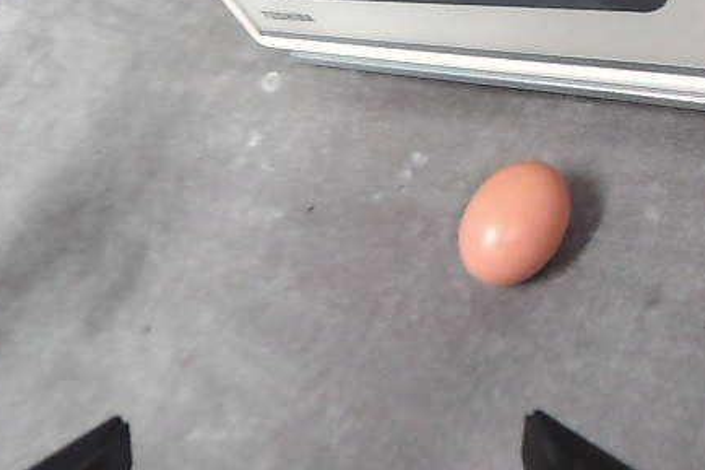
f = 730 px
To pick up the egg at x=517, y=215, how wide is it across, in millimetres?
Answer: Somewhere near 43 millimetres.
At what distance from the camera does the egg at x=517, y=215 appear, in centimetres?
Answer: Close to 31.1 centimetres.
